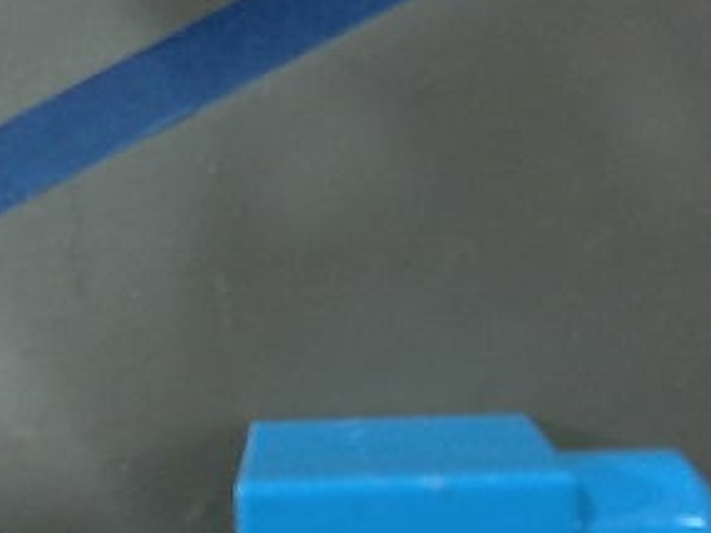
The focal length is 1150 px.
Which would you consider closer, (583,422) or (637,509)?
(637,509)

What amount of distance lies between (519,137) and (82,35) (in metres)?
0.06

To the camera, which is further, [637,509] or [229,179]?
[229,179]

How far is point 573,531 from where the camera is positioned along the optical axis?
4.85 inches

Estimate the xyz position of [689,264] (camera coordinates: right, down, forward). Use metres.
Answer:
(0.045, 0.000, 0.153)

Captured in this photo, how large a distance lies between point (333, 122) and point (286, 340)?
0.096 feet

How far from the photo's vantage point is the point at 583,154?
5.96 inches

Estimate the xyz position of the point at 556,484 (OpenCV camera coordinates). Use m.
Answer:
(0.022, 0.024, 0.123)

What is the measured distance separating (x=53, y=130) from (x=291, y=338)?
4.1 centimetres

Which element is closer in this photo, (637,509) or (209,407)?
(637,509)

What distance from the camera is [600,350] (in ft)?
0.50

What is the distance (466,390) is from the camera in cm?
15.4

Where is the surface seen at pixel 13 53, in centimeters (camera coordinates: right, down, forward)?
(-4.3, -2.7, 14.9)

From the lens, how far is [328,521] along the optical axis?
4.80 inches

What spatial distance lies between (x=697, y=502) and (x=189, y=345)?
0.221 feet

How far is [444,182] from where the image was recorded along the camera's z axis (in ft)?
0.50

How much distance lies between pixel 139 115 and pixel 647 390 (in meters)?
0.08

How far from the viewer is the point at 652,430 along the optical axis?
155 mm

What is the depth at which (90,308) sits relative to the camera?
15.2 centimetres

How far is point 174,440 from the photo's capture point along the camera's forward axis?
154mm

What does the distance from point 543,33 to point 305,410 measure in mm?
59
